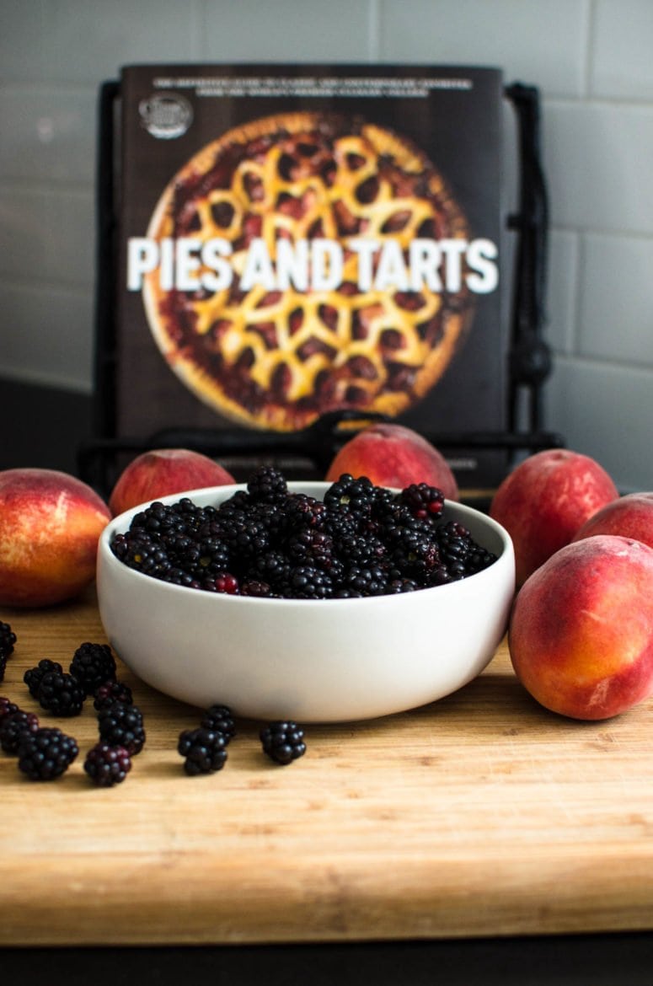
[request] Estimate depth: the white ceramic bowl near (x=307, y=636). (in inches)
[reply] It's 27.5 inches away.
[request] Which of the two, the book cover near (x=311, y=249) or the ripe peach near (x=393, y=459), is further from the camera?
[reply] The book cover is deeper.
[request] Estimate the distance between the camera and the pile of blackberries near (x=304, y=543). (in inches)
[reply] The depth is 28.8 inches.
